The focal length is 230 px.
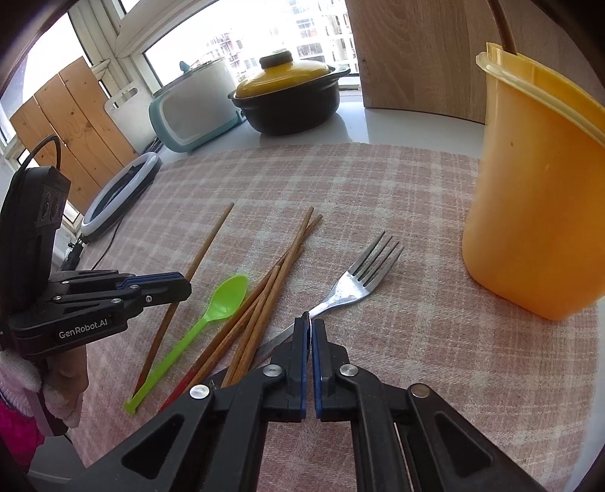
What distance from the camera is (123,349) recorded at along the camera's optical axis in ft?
0.593

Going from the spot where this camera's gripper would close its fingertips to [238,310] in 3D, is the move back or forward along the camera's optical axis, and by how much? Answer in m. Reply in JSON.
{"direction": "forward", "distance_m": 0.034}

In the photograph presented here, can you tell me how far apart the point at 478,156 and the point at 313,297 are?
0.254 m

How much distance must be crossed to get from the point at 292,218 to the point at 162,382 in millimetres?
187

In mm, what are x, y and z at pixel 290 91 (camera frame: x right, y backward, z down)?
(-17, -230, -212)

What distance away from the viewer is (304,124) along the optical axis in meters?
0.289

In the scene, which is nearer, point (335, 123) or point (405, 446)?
point (405, 446)

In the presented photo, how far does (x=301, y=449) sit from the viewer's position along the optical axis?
0.357 ft

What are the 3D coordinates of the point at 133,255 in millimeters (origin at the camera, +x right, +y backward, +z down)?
(-233, -255, -10)

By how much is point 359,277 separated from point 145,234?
0.948ft

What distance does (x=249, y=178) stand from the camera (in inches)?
10.25

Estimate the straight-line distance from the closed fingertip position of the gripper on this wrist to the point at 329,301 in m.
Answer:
0.033

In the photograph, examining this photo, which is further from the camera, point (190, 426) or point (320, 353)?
point (320, 353)

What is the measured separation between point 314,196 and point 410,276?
0.380 ft

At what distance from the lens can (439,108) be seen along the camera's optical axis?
253 millimetres

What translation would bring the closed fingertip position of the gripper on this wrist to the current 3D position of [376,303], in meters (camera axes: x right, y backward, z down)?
(0.046, -0.018, -0.010)

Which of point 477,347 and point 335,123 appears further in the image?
point 335,123

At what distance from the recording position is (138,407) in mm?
143

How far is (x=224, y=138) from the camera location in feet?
1.200

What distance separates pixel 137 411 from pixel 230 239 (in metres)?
0.195

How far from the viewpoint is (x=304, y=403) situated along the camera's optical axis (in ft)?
0.224

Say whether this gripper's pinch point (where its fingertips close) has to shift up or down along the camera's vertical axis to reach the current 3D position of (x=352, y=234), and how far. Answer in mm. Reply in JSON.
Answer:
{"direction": "up", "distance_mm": 59}

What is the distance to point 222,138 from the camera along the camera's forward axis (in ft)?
1.213

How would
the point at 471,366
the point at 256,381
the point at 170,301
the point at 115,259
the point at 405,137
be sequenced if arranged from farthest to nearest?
the point at 115,259 > the point at 405,137 > the point at 170,301 > the point at 471,366 > the point at 256,381

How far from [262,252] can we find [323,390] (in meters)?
0.140

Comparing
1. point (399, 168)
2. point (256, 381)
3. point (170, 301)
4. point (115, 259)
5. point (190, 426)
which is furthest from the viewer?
point (115, 259)

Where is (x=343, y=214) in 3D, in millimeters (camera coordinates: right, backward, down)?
(33, -194, -42)
